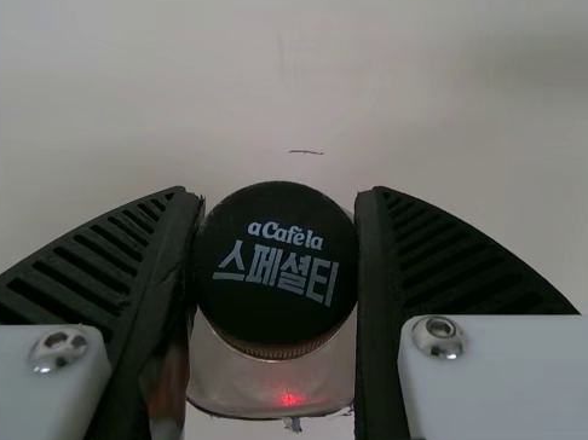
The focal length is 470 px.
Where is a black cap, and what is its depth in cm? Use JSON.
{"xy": [277, 249], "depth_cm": 10.5}
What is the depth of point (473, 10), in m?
0.387
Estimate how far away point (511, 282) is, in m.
0.087
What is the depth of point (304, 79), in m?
0.346
